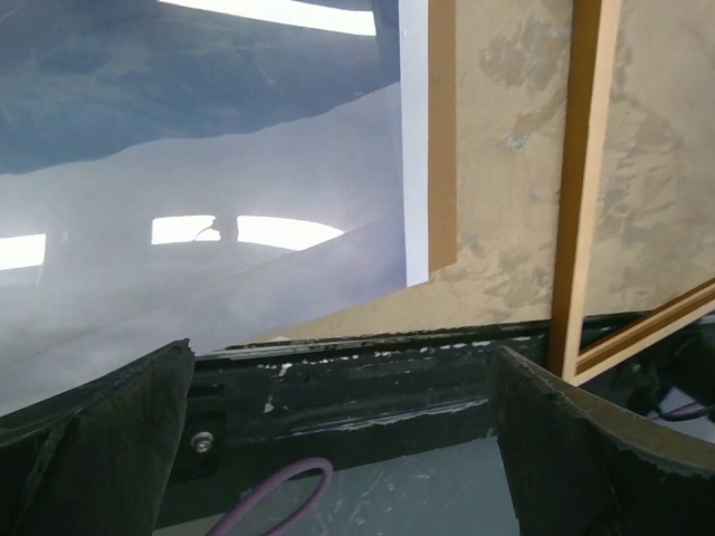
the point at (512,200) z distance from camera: 331 millimetres.
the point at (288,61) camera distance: 226 millimetres.
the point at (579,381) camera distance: 444 millimetres.
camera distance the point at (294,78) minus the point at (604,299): -205 millimetres.
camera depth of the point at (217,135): 227 millimetres.
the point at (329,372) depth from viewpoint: 335 millimetres.
